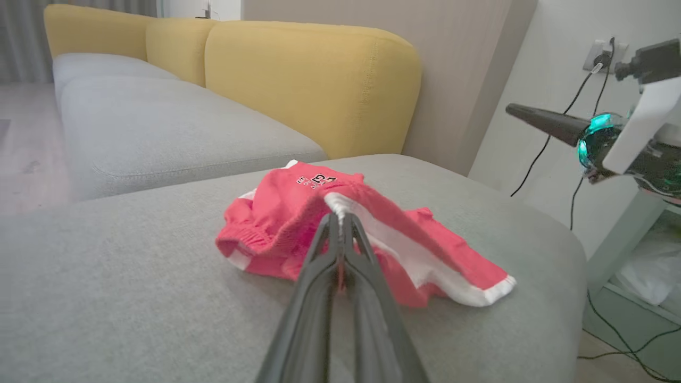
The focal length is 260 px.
The estimated depth of pixel [249, 369] from the camera is 17.3 cm.
Pixel [127, 103] lies at roughly 73.6 cm from the camera.
The z-distance from the camera to pixel [508, 231] is 45.2 cm.
The estimated depth of pixel [441, 331] from the camera is 24.1 cm.
In this image, the depth of pixel [605, 208] is roughly 83.4 cm.
Seen from the camera, pixel [102, 61] lies at a depth of 147.3 cm.
Pixel [515, 169] is at a depth of 97.6 cm.
